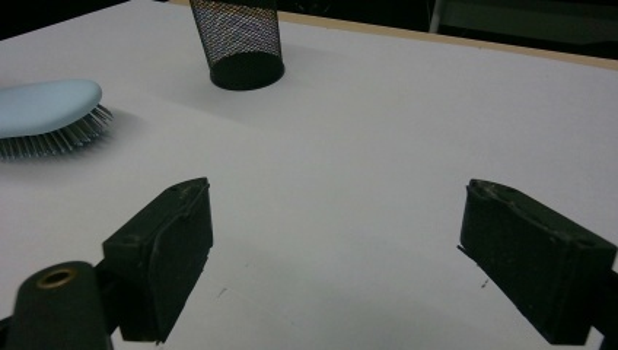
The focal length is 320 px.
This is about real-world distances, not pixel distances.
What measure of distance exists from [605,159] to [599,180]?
0.091 feet

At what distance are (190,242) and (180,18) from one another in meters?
0.532

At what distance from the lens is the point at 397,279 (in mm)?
175

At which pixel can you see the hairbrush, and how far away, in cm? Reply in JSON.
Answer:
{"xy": [44, 105], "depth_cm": 24.1}

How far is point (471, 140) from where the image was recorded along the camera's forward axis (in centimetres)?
25.8

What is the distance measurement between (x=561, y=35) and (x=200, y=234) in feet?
5.868

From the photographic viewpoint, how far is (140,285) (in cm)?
6.1

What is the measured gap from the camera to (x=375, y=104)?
0.992ft

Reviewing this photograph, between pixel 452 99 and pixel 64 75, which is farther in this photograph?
pixel 64 75

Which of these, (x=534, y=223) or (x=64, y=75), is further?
(x=64, y=75)

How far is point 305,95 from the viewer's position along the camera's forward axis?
317 mm

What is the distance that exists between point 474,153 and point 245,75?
22.3 cm

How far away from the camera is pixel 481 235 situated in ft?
0.288

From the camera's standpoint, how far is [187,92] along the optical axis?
33.0cm

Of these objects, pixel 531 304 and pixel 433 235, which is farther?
pixel 433 235

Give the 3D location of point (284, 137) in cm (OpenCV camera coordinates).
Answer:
(-2.0, -3.1, 26.9)

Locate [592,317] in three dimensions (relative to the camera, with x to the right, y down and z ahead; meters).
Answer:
(0.059, 0.030, 0.065)

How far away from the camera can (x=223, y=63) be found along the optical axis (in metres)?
0.311
